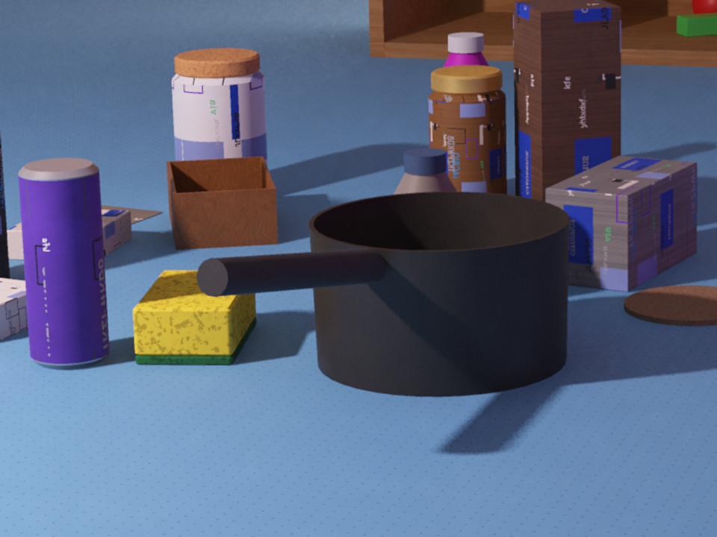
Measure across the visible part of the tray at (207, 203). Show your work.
Physical size ≈ 8.5 cm
Opposite edges: (169, 205), (276, 200)
Size in pixels = √((276 - 169)² + (205 - 200)²) = 107 px
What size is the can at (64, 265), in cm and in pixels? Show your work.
Physical size ≈ 14.0 cm
Opposite edges: (57, 158), (71, 368)
Size in pixels = √((71 - 57)² + (368 - 158)²) = 210 px
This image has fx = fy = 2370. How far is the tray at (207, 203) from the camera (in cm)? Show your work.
Depth = focal length · physical size / size in pixels = 2370 · 8.5 / 107 = 188.3 cm
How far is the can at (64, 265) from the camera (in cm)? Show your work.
Depth = focal length · physical size / size in pixels = 2370 · 14.0 / 210 = 158.0 cm
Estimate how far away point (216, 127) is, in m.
2.011
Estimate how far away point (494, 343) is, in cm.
148.6
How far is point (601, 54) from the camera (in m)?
1.831
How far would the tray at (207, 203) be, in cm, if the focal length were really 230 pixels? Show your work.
Depth = focal length · physical size / size in pixels = 230 · 8.5 / 107 = 18.3 cm
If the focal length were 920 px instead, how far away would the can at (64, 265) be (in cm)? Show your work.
Depth = focal length · physical size / size in pixels = 920 · 14.0 / 210 = 61.3 cm
